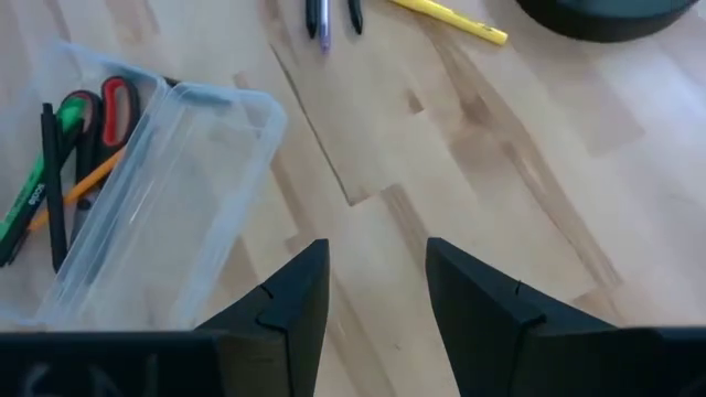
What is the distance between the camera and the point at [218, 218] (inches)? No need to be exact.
11 inches
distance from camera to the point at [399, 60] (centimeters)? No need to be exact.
30 centimeters
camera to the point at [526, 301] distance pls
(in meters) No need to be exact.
0.07 meters
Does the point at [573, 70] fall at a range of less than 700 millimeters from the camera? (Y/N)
Y
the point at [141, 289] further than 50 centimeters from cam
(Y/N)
N
